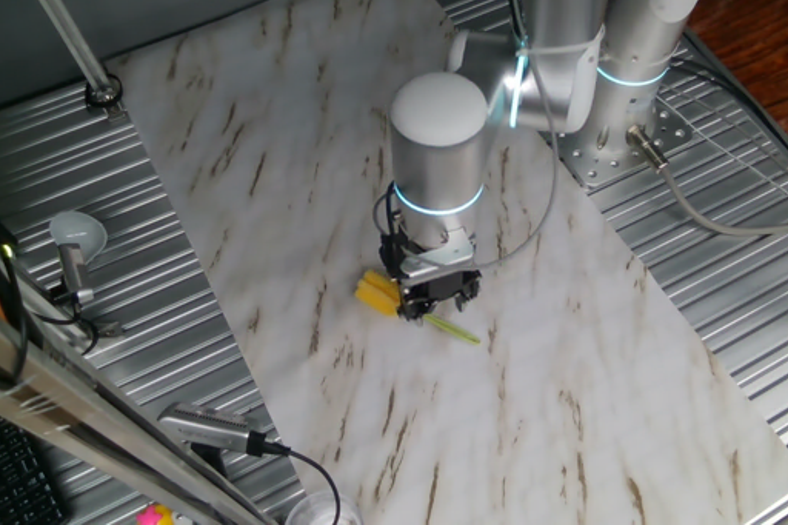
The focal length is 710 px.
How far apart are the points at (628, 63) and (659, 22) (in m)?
0.089
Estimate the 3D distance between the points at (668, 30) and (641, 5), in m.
0.061
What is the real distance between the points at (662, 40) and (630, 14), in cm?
6.5
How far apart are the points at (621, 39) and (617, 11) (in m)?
0.040
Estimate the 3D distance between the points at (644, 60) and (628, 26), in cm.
6.5
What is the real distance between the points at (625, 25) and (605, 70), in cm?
9.6
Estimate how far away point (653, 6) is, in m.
0.945
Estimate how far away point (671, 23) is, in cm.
97.8
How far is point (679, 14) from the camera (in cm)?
96.6
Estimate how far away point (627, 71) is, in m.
1.061
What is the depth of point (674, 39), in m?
1.017
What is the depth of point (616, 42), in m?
1.028
